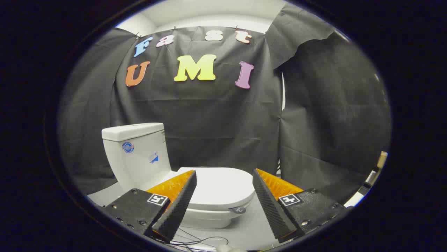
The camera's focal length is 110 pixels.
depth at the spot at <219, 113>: 1.061 m.
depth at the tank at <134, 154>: 0.316 m.
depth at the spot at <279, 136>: 0.984 m.
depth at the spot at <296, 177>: 0.657 m.
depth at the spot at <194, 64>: 0.877 m.
